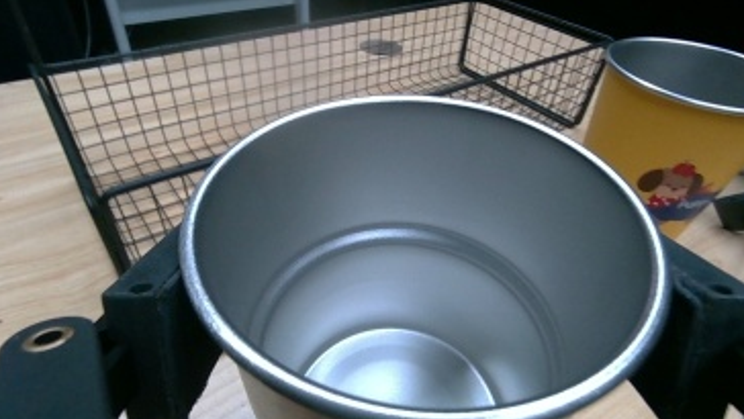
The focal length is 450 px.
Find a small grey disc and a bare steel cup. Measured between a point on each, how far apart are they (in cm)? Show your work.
Small grey disc: at (381, 48), depth ≈ 50.4 cm
Bare steel cup: at (420, 299), depth ≈ 11.6 cm
Gap across the image ≈ 20.5 cm
Depth gap = 50.4 - 11.6 = 38.8 cm
Straight-line distance = sqrt(gap across the image^2 + depth gap^2) = sqrt(20.5^2 + 38.8^2) = 43.9 cm
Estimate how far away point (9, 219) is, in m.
0.264
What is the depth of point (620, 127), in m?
0.212
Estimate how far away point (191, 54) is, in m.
0.465
